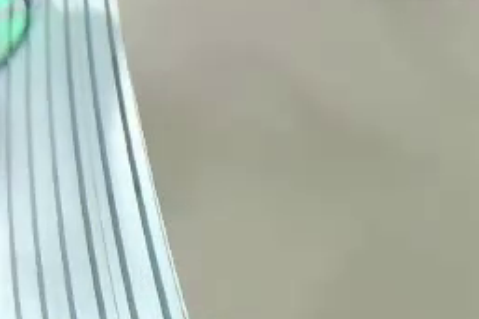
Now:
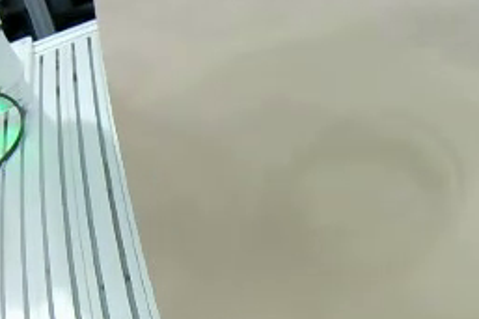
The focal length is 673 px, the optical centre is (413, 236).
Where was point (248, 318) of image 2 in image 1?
[262, 267]
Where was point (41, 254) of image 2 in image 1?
[48, 161]
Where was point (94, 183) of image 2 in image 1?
[101, 82]
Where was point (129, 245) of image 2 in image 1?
[138, 151]
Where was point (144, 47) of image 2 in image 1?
out of view
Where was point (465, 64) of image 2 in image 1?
out of view
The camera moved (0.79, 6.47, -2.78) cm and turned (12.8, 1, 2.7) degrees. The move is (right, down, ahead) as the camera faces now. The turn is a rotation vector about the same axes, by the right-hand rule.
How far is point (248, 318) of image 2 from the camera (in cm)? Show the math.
Same point in image 1: (262, 267)
Lens distortion: small
Without the rotation = (262, 267) rotated by (-12.8, -1, -2.7) degrees = (249, 430)
Disparity in y = 430 - 318 = 112 px
Pixels from centre = 430 - 236 = 194 px
Depth = (focal length * move down - pixels from centre * move ahead) / disparity = (673 * 6.47 - 194 * (-2.78)) / 112 = (4354.31 - (-539.32)) / 112 = 4893.63 / 112 = 43.7 cm
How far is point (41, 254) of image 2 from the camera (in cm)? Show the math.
Same point in image 1: (48, 161)
Lens distortion: too large to triangulate
Depth: about 69.1 cm
